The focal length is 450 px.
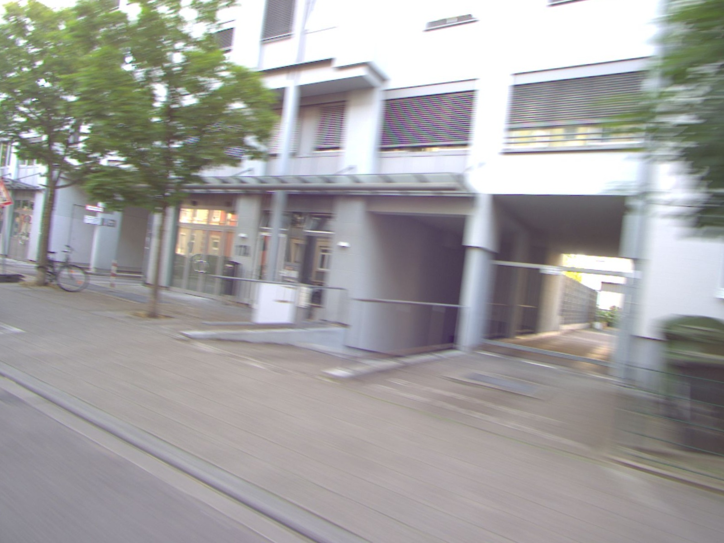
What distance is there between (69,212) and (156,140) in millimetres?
17794

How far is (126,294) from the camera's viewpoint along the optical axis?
1382cm

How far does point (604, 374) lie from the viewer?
31.2 ft

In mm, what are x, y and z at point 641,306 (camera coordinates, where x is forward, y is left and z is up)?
(8213, -5296, -636)

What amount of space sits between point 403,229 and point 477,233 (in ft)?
12.2

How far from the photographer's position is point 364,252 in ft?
39.2

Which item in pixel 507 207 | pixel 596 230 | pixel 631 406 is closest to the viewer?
pixel 631 406

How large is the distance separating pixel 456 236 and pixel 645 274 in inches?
324

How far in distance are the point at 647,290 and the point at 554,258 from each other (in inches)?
387

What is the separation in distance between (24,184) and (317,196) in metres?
17.1

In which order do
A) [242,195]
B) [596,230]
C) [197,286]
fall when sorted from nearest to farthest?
[596,230] → [242,195] → [197,286]

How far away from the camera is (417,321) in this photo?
49.1 feet

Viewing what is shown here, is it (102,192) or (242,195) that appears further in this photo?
(242,195)

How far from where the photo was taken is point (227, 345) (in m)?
8.13

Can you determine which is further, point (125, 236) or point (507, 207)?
point (125, 236)

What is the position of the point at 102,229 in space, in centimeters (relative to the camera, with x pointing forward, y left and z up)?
(1964, 1104, 173)

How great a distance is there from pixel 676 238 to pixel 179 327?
951cm

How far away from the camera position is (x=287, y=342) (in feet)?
32.4

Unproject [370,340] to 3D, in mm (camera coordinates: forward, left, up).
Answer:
(12593, -247, -1867)

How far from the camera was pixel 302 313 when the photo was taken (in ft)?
33.7

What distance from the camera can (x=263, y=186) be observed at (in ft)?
40.0

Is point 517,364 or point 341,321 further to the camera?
point 341,321

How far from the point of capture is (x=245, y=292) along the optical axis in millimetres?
13865
